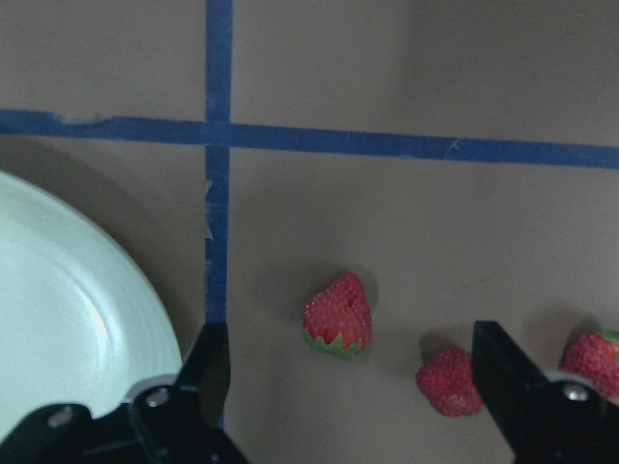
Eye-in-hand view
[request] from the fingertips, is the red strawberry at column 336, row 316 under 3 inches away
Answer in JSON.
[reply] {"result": true}
